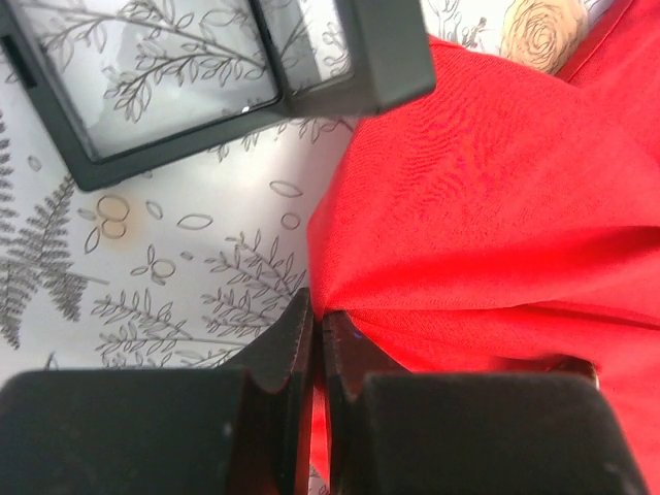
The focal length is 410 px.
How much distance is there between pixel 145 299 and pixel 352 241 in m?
0.071

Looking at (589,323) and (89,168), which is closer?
(89,168)

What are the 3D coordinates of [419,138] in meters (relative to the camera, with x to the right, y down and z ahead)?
(0.032, -0.038, 0.135)

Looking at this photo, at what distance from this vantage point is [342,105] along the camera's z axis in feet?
0.231

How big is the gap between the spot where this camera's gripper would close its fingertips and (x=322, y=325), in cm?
3.9

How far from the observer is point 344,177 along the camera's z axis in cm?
12.7

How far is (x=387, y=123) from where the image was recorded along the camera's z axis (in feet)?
0.430

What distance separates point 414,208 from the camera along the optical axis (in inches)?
5.51

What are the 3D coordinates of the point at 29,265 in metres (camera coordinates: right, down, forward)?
(-0.089, 0.004, 0.122)

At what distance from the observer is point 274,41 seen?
12.1 centimetres

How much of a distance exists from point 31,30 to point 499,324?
181mm

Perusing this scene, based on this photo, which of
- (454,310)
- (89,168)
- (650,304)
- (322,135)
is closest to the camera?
(89,168)

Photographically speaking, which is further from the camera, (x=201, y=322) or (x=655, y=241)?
(x=655, y=241)

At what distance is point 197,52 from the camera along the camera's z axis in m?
0.117

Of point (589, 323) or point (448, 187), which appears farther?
point (589, 323)

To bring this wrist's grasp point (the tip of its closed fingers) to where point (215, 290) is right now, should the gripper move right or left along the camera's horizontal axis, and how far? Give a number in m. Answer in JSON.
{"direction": "left", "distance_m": 0.036}

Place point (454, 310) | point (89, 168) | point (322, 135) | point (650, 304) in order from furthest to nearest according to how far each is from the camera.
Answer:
point (650, 304)
point (454, 310)
point (322, 135)
point (89, 168)

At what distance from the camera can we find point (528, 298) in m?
0.157

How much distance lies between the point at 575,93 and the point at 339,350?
13.5 cm

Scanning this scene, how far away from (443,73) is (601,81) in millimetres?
73

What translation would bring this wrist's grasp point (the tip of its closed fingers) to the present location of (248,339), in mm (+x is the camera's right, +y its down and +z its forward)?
(-26, 15, 0)

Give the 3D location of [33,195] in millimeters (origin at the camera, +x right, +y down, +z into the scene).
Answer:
(-84, -16, 117)

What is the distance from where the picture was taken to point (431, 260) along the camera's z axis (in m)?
0.148

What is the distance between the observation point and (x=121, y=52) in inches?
4.40

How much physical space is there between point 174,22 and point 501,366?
0.596 feet

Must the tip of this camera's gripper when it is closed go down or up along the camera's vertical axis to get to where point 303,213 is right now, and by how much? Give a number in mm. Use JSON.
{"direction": "up", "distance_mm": 31}

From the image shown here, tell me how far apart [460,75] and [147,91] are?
9.9 centimetres
